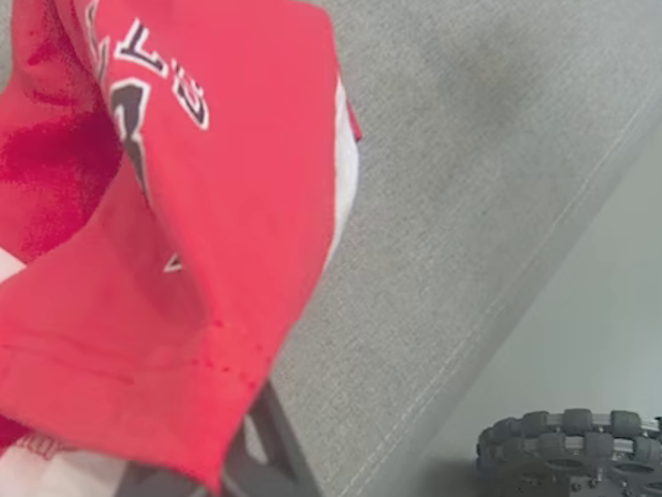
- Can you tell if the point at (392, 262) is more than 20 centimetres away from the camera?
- Yes
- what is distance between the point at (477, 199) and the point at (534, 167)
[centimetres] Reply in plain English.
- Straight line: 3.1 centimetres.
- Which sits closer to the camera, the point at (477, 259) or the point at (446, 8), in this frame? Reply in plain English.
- The point at (477, 259) is nearer the lens.
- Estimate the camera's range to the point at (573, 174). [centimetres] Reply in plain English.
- Its depth is about 35.4 centimetres.
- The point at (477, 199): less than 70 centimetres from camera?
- Yes
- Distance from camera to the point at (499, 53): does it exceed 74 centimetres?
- No
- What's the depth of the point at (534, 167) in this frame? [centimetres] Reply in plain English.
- It's 35.5 centimetres away.
